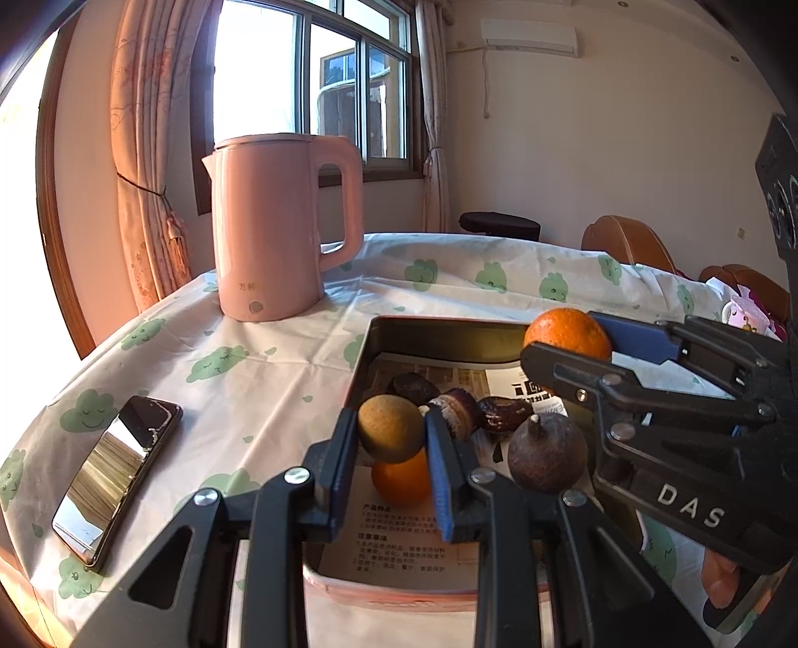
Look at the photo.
Of the pink kettle and the small round brown-green fruit at (389, 421), the narrower object in reality is the small round brown-green fruit.
Vertical direction of the pink kettle from the small round brown-green fruit at (389, 421) in the frame: up
Horizontal move in the image needed to bring the pink kettle to the small round brown-green fruit at (389, 421): right.
the small round brown-green fruit at (389, 421) is the destination; in depth from the camera, the pink kettle goes closer
